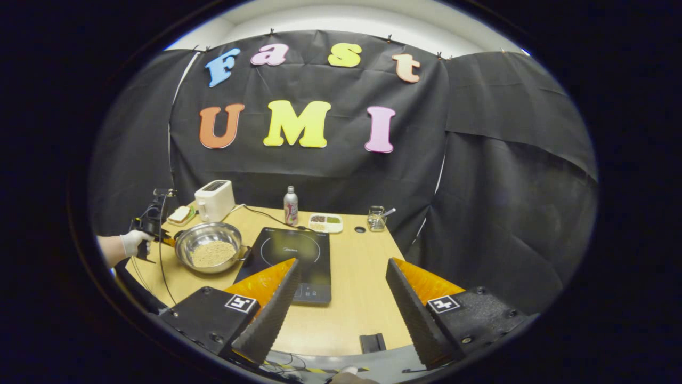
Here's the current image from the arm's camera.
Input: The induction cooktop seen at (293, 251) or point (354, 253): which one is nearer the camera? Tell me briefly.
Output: The induction cooktop seen at (293, 251) is nearer.
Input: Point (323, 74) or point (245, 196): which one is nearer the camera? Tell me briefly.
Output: Point (323, 74) is nearer.
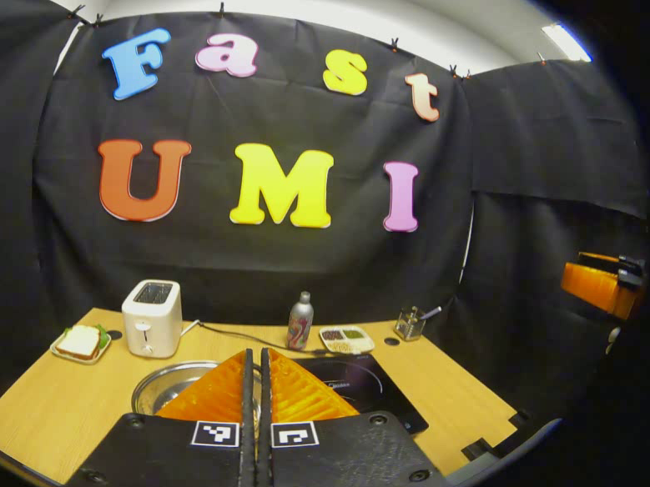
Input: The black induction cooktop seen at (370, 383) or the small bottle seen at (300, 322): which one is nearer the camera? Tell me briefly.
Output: The black induction cooktop is nearer.
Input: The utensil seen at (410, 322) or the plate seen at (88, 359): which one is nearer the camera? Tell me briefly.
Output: The plate is nearer.
